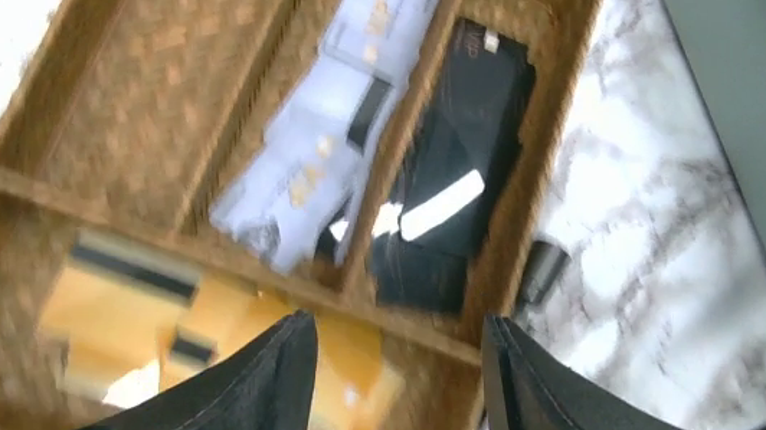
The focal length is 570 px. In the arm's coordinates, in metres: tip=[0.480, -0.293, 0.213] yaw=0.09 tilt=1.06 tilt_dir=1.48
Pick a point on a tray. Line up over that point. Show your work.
Tray: pixel (196, 9)
Where the gripper would land: (311, 338)
Offset right in the image ≈ -0.073 m
Offset up in the image ≈ 0.188 m
Image right, in the arm's axes = (cos(yaw), sin(yaw)) = (cos(0.09), sin(0.09)) = (0.996, 0.090)
Image up, in the arm's axes = (-sin(yaw), cos(yaw)) = (-0.090, 0.996)
Move = offset right · image right + offset up · image up = -0.073 · (0.996, 0.090) + 0.188 · (-0.090, 0.996) = (-0.090, 0.181) m
New position = tip + move = (0.480, -0.293) + (-0.090, 0.181) = (0.390, -0.112) m
Length of the move = √((-0.090)² + 0.181²) = 0.202 m
Lined up already (within 0.02 m)? 0.202 ≥ 0.02, so no
